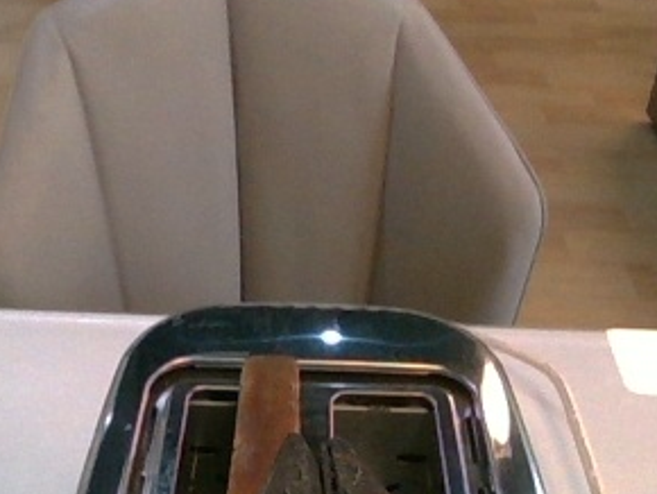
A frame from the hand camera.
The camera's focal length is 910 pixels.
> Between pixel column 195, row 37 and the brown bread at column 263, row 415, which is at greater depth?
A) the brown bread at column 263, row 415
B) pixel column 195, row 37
B) pixel column 195, row 37
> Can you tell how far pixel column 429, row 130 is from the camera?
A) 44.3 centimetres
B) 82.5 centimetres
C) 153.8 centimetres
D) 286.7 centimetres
B) 82.5 centimetres
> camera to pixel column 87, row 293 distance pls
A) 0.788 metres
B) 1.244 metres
A) 0.788 metres
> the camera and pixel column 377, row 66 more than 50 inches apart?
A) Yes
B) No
B) No
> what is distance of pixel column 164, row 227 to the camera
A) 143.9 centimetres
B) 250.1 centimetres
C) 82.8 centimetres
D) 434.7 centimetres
C) 82.8 centimetres
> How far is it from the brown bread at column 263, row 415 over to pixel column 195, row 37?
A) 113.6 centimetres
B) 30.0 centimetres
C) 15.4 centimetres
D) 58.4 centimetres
D) 58.4 centimetres
